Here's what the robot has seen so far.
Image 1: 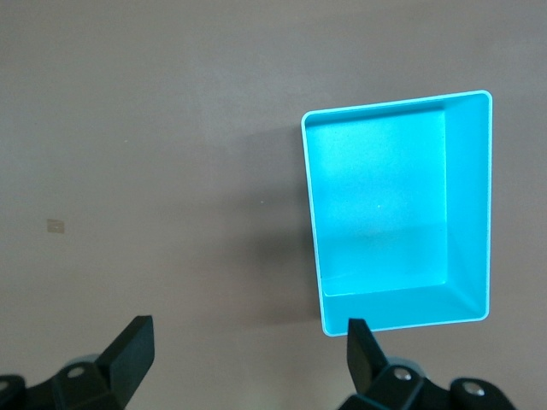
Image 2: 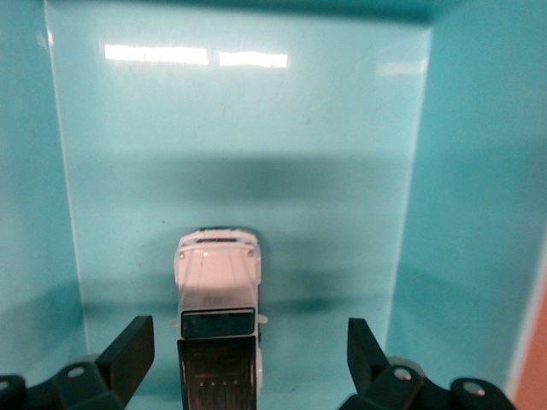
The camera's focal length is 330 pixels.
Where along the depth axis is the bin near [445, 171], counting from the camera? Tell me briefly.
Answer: Estimated at 7.3 in.
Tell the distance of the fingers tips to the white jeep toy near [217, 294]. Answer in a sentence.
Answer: The fingertips are 1.4 in from the white jeep toy near [217, 294].
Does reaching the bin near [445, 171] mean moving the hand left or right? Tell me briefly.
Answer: Right, no doubt.
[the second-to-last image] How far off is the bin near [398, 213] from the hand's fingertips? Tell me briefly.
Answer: Estimated at 17.2 in.
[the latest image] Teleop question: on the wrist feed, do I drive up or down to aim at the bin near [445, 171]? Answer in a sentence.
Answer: That's a move up.
